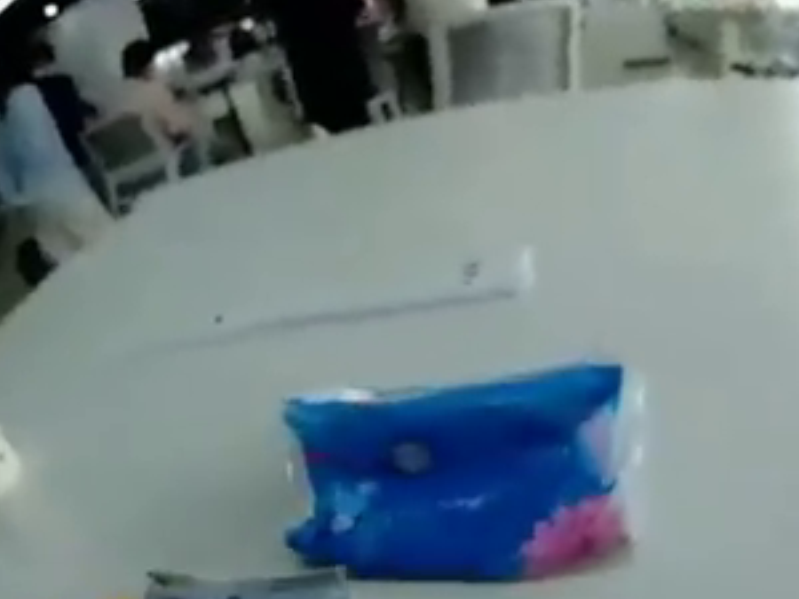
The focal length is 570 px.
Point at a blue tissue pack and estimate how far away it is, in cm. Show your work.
Position in the image: (483, 483)
Endpoints: (455, 387), (459, 578)
Size in the image = sqrt((459 - 455)**2 + (578 - 387)**2) = 191 px
True size ~ 7.1 cm
Distance from the camera = focal length * true size / size in the image = 570 * 7.1 / 191 = 21.2 cm
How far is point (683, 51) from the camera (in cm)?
366.0
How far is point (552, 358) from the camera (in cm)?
28.0
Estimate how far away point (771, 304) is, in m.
0.28
